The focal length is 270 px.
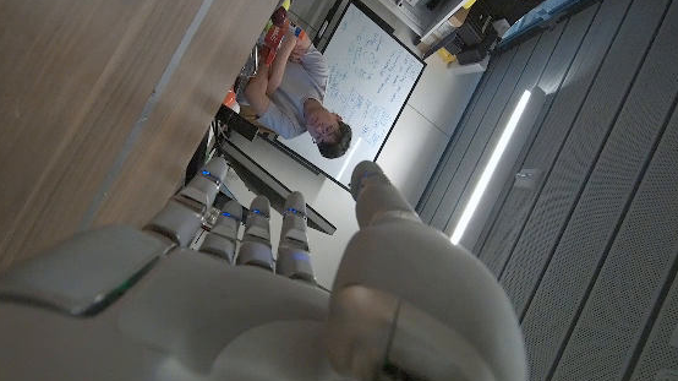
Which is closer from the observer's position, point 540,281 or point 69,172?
point 69,172

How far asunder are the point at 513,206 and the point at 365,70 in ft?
4.360

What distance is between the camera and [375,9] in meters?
2.218

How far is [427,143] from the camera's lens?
2.641 metres

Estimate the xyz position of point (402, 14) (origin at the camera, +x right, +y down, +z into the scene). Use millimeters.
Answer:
(482, -1280, 2256)

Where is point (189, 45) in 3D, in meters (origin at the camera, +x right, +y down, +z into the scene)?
(-0.167, -0.147, 0.291)

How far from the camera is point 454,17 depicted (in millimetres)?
2132

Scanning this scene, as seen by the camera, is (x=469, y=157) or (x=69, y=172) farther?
(x=469, y=157)

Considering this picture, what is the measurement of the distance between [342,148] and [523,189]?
3.834 ft

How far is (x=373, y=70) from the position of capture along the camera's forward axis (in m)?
2.156

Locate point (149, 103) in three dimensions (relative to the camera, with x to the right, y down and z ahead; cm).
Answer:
(-19.9, -8.4, 27.0)

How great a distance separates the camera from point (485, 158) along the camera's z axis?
2.217m

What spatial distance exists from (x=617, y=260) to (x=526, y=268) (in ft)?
1.148

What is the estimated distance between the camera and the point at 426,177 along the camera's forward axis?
8.685 feet

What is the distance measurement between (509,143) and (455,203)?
52.7 cm

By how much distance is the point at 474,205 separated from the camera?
1.890 m

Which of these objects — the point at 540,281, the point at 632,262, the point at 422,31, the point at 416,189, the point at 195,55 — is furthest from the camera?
the point at 416,189

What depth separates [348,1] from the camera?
208.7 cm

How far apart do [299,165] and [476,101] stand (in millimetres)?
1770

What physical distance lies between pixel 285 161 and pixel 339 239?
0.803 metres

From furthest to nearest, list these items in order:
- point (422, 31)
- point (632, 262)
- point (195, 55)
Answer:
point (422, 31)
point (632, 262)
point (195, 55)

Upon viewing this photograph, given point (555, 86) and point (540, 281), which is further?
point (555, 86)

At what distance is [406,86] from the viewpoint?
7.403 ft
